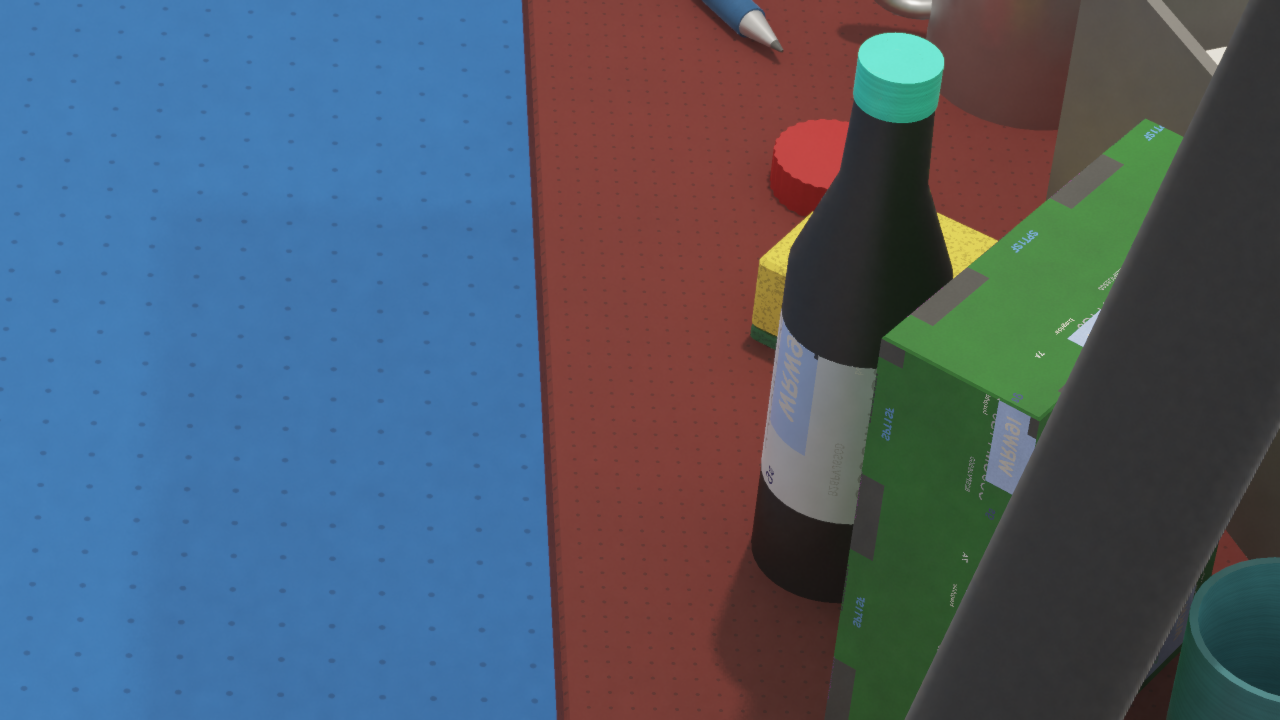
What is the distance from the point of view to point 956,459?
1.475 metres

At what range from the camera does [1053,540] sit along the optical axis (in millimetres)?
1191

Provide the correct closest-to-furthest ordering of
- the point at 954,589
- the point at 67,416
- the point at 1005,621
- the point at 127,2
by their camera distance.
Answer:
the point at 1005,621, the point at 954,589, the point at 67,416, the point at 127,2

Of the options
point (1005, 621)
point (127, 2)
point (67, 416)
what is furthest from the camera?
point (127, 2)

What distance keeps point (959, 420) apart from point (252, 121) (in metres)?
1.946

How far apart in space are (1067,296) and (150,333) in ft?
5.698

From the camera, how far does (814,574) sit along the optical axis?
1.673 meters

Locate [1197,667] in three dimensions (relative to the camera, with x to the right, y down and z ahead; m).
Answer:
(0.193, 0.106, 1.545)

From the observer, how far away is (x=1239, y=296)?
1.110m

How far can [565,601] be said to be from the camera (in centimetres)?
166.9

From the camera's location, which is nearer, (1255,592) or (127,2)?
(1255,592)

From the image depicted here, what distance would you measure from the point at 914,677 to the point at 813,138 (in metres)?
0.393

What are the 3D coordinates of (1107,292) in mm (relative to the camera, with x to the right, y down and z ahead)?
(156, -23, 1496)

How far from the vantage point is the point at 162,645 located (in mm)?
2917

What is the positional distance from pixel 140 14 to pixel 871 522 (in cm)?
201.9

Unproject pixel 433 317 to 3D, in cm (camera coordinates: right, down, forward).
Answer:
(-14.8, -3.0, 319.9)

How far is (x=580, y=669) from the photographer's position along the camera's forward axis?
5.387 feet

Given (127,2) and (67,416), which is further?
(127,2)

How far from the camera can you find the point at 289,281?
3217mm

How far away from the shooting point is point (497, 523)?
3.035m

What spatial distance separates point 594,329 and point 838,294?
22.0 centimetres

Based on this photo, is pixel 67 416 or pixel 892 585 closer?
pixel 892 585

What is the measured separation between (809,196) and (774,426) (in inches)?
8.88
